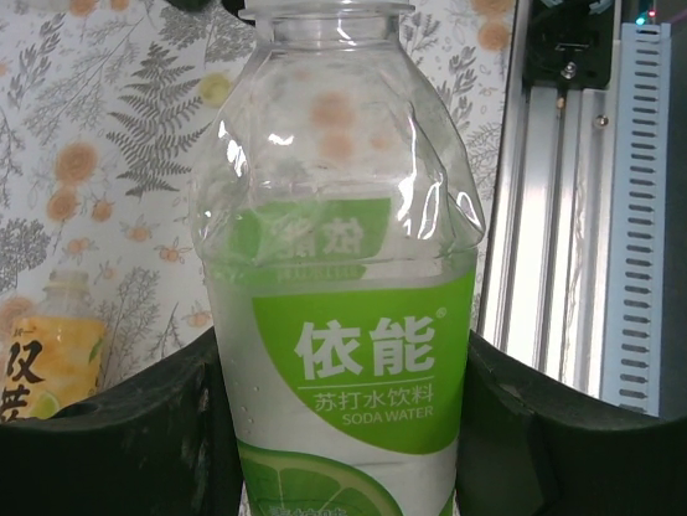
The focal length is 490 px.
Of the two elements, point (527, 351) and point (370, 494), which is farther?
point (527, 351)

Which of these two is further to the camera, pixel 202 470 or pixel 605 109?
pixel 605 109

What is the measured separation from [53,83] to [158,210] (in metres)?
0.18

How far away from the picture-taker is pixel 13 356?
338mm

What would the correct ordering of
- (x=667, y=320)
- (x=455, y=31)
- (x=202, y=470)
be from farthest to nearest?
(x=455, y=31)
(x=667, y=320)
(x=202, y=470)

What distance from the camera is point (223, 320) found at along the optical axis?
0.09 meters

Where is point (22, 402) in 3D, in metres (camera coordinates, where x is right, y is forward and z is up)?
(-0.219, 0.328, -0.099)

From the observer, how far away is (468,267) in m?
0.09

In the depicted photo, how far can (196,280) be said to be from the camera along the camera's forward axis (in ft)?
1.32

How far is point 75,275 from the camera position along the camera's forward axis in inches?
16.27

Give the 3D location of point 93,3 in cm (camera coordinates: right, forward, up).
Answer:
(-25.2, 48.4, 25.7)

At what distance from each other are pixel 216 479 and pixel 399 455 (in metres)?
0.04

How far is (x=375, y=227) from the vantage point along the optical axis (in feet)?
0.27

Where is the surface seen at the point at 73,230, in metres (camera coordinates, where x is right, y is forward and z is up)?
(-0.238, 0.424, 0.025)

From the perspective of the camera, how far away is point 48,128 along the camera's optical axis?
45.3cm

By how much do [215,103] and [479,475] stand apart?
0.42 metres

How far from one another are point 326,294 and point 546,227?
34.5cm

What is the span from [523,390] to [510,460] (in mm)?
14

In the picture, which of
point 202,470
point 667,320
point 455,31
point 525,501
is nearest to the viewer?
point 525,501

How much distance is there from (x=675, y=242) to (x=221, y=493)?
39.7cm

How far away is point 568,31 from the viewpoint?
414 mm

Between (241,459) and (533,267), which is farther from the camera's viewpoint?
(533,267)

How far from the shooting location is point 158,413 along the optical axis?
0.239ft
